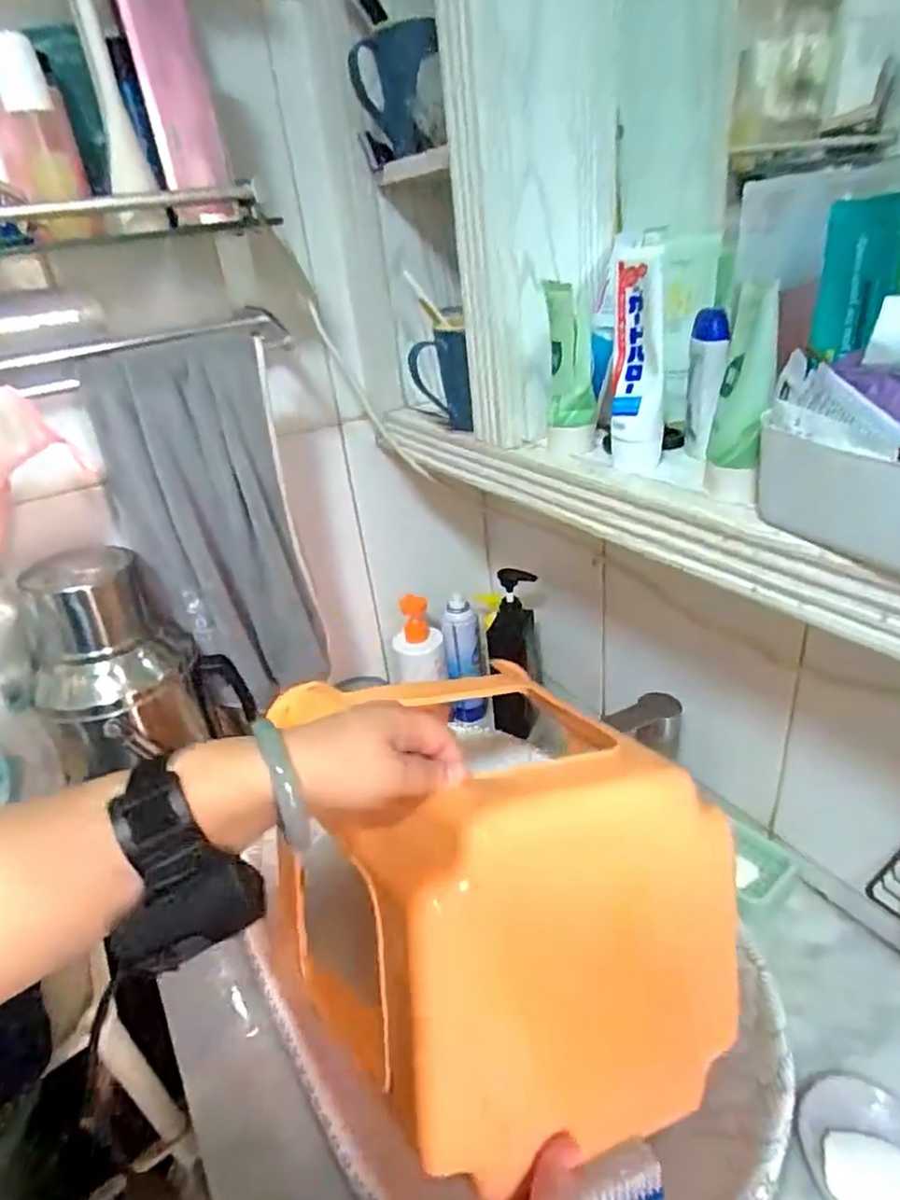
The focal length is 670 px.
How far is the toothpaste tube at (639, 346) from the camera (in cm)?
49.9
